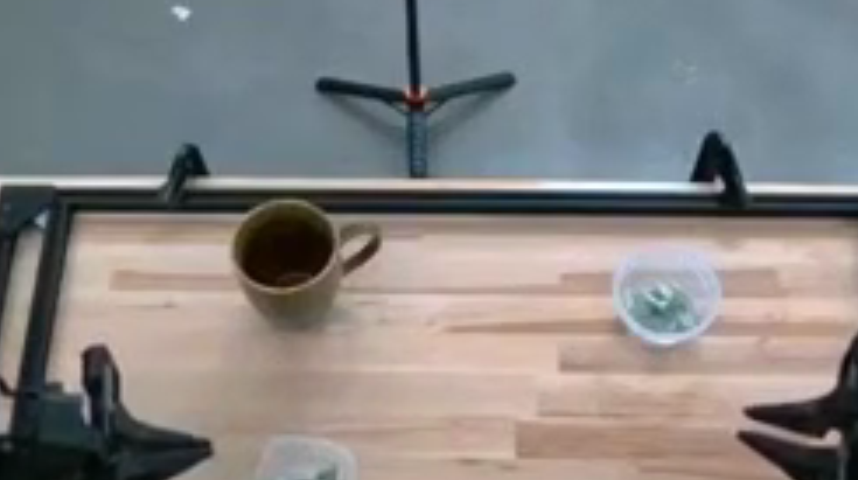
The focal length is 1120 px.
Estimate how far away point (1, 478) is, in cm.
85.2
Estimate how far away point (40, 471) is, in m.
0.84
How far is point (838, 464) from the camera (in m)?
0.86
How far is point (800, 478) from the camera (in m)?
0.89
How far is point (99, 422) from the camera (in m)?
0.90
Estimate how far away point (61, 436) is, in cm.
80.9
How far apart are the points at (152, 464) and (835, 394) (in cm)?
53.7
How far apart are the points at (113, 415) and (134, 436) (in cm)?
2.5
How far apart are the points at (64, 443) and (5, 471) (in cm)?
7.7
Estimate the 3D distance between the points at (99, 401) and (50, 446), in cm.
10.5
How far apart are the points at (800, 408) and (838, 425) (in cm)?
3.6
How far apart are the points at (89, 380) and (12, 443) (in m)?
0.07
